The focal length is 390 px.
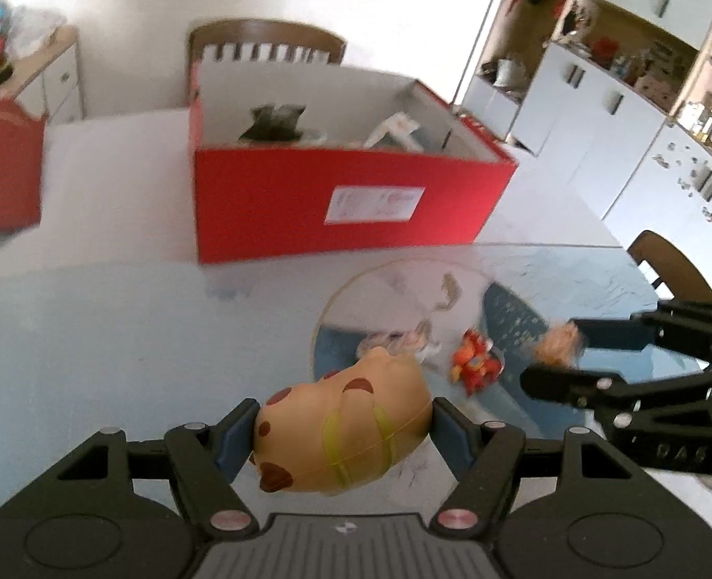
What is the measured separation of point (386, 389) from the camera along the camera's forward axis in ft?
0.435

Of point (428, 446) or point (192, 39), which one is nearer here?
point (428, 446)

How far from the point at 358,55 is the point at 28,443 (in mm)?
1287

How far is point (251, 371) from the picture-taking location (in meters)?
0.247

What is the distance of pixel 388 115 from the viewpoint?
0.471 meters

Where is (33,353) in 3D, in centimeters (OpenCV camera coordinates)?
(-23.2, 4.2, 20.5)

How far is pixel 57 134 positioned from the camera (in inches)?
15.12

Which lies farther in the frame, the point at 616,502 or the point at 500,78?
the point at 500,78

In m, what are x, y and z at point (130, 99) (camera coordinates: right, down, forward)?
(-0.675, -0.592, 0.932)

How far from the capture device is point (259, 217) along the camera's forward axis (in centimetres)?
27.8

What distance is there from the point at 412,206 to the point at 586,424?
247 mm

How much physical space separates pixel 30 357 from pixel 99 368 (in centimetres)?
6.3

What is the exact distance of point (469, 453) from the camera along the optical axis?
97 millimetres

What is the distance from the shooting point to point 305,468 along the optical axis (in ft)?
0.394

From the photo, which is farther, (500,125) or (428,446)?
(500,125)

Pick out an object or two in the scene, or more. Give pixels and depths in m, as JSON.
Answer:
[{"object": "small red plush horse", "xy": [473, 364], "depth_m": 0.277}, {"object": "glossy pale-blue table", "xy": [90, 341], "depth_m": 0.226}, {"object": "white shell-like oval toy", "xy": [400, 341], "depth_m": 0.253}, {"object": "white label", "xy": [349, 201], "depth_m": 0.297}]

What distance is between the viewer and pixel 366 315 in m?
0.304

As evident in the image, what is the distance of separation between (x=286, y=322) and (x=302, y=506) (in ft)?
0.437
